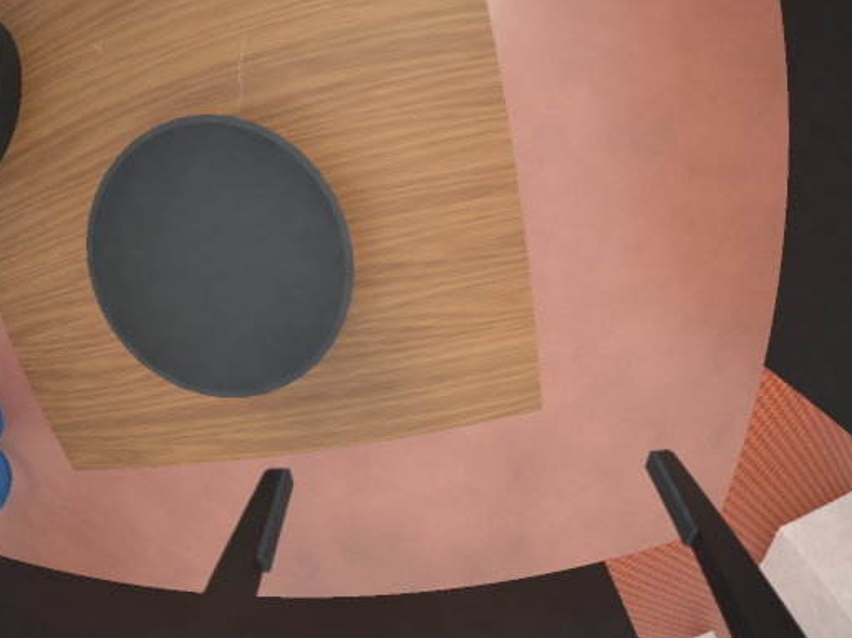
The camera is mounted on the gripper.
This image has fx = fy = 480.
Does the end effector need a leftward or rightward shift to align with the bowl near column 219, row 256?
left

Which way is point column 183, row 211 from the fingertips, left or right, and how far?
114 mm left

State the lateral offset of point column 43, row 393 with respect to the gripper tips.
234 mm left

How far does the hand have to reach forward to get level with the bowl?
105 mm

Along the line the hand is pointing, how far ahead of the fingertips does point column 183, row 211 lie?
105 mm

